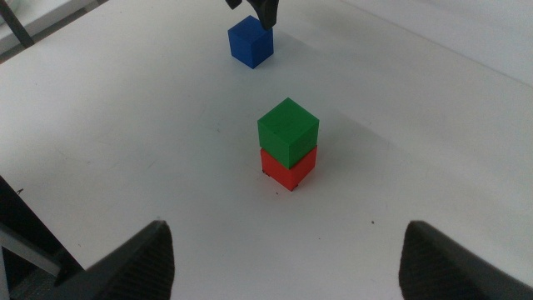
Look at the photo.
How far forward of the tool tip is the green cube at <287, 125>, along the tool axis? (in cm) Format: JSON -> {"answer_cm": 28.4}
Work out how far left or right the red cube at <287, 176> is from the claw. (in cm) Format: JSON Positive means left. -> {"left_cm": -1.7}
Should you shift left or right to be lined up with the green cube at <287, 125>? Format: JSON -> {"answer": "right"}
